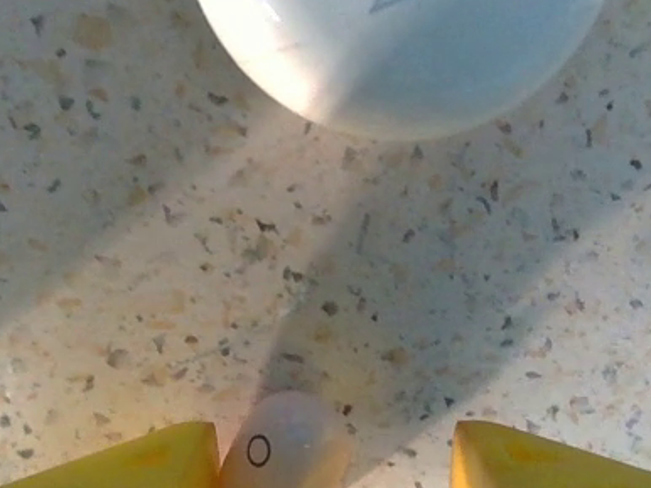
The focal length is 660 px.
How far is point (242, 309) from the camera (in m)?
0.092
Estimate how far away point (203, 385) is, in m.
0.094
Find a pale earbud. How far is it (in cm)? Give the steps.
Location: (282, 466)
Opposite edges: (220, 477), (341, 477)
Size in the image = 341 − 220 = 121 px
Physical size ≈ 1.6 cm
Depth = focal length × physical size ÷ size in the image = 660 × 1.6 ÷ 121 = 8.7 cm
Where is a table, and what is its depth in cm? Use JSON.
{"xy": [37, 135], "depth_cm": 7.9}
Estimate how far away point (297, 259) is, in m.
0.092
